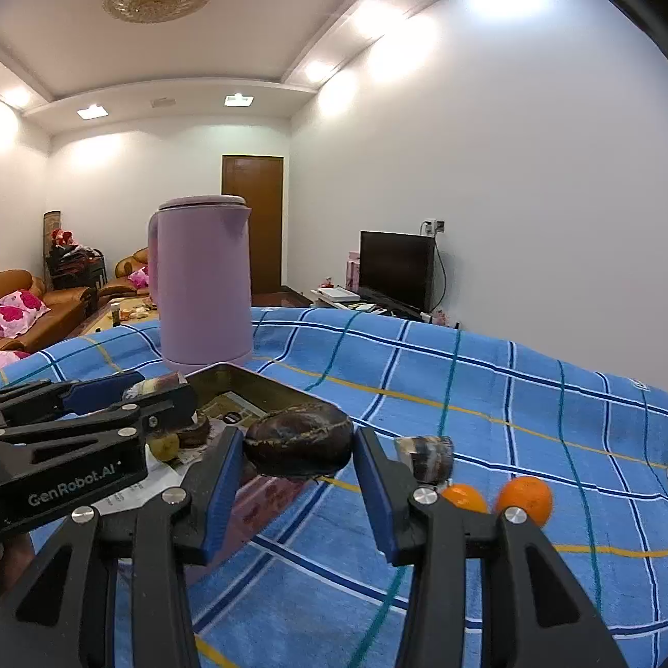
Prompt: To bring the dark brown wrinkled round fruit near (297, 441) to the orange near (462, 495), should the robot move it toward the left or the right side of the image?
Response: Right

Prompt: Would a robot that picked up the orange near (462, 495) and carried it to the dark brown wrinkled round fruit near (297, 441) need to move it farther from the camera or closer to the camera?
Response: Closer

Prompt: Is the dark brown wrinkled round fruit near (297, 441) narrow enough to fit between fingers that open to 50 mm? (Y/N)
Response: Y

